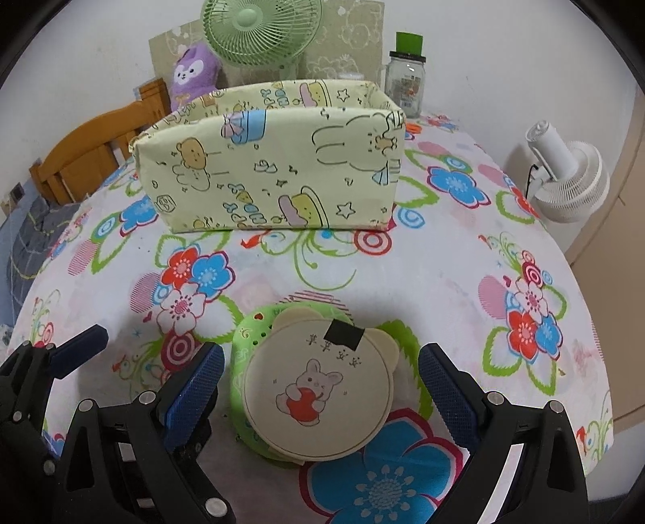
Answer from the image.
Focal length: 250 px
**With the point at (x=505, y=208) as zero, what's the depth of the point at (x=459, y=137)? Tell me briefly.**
Approximately 0.129 m.

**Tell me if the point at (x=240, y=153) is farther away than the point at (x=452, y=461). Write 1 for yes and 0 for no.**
1

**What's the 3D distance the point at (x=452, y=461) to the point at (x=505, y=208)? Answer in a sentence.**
I get 0.260 m.

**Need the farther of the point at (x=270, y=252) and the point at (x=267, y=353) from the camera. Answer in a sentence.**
The point at (x=270, y=252) is the farther one.

